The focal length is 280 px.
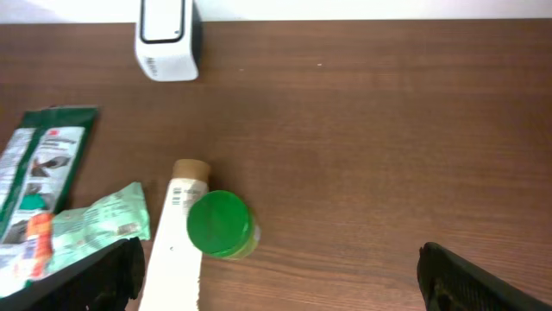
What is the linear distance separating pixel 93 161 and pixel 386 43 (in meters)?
0.51

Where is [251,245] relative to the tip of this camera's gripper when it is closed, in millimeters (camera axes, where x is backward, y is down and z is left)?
(-228, 70, 25)

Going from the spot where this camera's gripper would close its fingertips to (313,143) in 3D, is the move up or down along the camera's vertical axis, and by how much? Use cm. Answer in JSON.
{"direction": "up", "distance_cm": 5.0}

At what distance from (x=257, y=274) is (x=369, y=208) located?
164 millimetres

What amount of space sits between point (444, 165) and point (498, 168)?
6.6 centimetres

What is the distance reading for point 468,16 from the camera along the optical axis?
0.47 metres

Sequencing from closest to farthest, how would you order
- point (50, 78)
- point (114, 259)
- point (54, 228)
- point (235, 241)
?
point (114, 259)
point (235, 241)
point (54, 228)
point (50, 78)

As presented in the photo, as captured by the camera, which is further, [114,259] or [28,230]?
[28,230]

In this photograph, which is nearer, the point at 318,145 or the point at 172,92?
the point at 318,145

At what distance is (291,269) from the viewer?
341mm

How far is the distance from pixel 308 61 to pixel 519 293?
1.465ft

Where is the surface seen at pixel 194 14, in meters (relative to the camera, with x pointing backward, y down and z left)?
(-0.453, -0.228, 0.129)

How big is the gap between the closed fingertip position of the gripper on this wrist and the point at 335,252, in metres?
0.27

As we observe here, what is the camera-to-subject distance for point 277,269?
0.34m

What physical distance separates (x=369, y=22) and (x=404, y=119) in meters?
0.20

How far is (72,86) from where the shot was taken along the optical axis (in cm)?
50.3

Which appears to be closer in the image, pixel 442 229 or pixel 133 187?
pixel 442 229

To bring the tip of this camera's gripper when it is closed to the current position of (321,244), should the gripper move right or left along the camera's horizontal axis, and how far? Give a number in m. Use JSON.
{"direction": "right", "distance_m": 0.060}

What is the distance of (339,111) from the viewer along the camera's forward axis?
425mm

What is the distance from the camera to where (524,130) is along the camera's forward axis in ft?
1.25

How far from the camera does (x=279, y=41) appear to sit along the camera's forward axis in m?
0.49

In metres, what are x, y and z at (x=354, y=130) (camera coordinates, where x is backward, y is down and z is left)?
(-0.409, -0.034, -0.118)

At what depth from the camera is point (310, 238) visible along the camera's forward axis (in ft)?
1.16

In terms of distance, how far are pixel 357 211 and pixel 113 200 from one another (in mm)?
320

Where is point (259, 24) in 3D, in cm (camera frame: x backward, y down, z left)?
(-51.5, -23.9, 2.6)

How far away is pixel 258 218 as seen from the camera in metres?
0.37

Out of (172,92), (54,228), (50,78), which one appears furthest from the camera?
(50,78)
